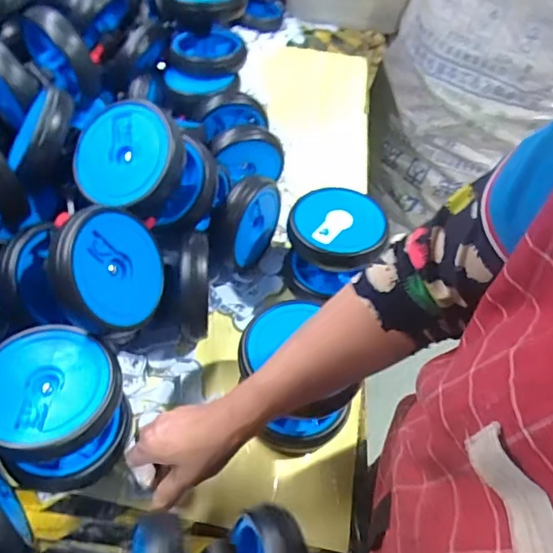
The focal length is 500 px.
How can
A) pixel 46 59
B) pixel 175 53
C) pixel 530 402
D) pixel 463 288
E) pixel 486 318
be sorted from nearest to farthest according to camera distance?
pixel 530 402 → pixel 486 318 → pixel 463 288 → pixel 46 59 → pixel 175 53

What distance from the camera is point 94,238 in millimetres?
498

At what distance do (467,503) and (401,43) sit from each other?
1.19m

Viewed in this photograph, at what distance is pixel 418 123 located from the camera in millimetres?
1242

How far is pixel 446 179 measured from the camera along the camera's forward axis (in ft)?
4.29

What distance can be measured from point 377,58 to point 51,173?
6.419 ft

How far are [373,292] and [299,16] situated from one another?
42.42 inches

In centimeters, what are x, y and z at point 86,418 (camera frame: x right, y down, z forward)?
(-17.4, 13.1, 46.1)

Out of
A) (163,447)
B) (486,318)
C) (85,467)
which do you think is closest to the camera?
(486,318)

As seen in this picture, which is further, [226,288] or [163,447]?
[226,288]

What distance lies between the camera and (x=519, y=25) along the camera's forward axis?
98.3 centimetres

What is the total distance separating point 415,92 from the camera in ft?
4.00

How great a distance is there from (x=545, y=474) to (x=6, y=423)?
1.397 feet

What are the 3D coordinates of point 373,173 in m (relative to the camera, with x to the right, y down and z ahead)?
(0.276, -0.294, 1.432)

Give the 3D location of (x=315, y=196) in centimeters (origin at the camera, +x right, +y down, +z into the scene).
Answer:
(5.3, -10.9, 68.2)

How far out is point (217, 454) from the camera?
43.5 cm

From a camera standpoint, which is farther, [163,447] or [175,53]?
[175,53]

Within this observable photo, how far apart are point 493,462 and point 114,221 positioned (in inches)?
16.40

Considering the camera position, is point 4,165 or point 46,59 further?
point 46,59

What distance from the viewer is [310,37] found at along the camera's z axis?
4.144ft

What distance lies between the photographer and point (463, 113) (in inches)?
45.35

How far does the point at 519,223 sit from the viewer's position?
28.5 centimetres

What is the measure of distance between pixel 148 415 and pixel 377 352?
30.6 centimetres
